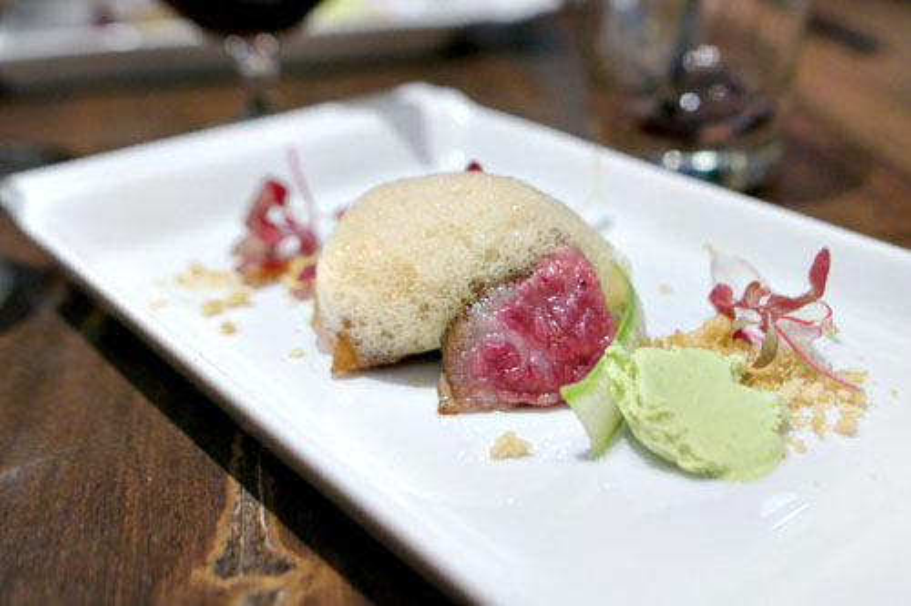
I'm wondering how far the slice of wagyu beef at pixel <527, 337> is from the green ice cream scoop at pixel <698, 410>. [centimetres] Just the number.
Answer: 4.9
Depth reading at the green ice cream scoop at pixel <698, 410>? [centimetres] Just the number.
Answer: 25.9
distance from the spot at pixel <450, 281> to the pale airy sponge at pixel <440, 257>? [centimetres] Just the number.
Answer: 0.7
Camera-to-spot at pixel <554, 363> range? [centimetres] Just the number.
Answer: 28.4
